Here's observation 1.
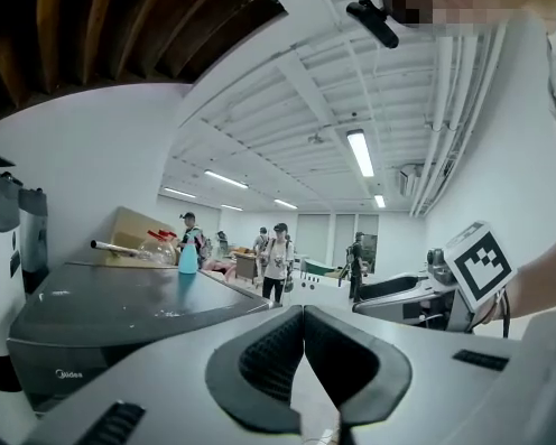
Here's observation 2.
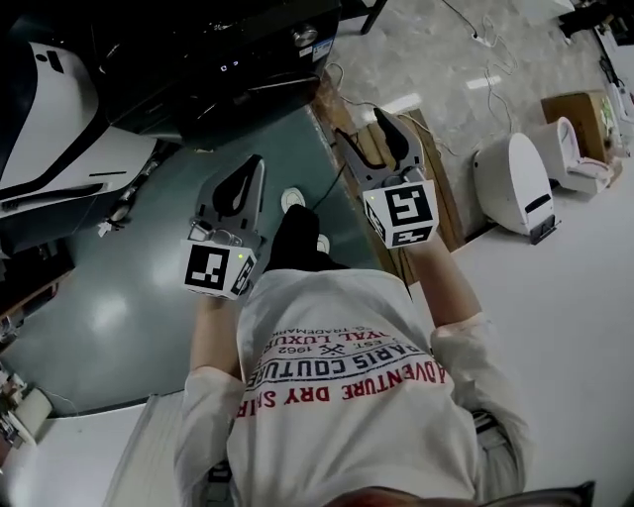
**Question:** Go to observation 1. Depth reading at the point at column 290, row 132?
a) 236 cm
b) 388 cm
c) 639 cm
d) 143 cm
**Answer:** a)

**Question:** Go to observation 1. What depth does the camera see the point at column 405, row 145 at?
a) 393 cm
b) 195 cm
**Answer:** b)

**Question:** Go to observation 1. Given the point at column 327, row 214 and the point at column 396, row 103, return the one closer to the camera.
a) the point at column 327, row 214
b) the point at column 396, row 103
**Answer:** b)

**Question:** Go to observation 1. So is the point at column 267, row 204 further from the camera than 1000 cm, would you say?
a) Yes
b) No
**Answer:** b)

